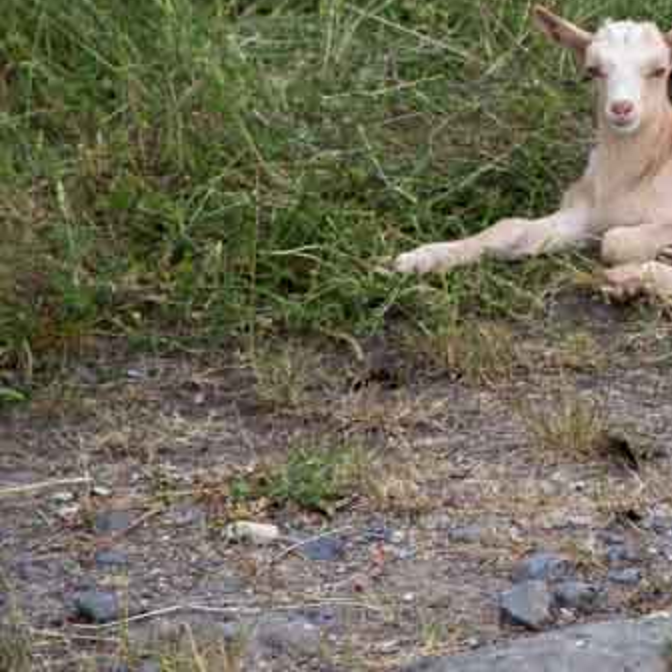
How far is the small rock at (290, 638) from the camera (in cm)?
860.2
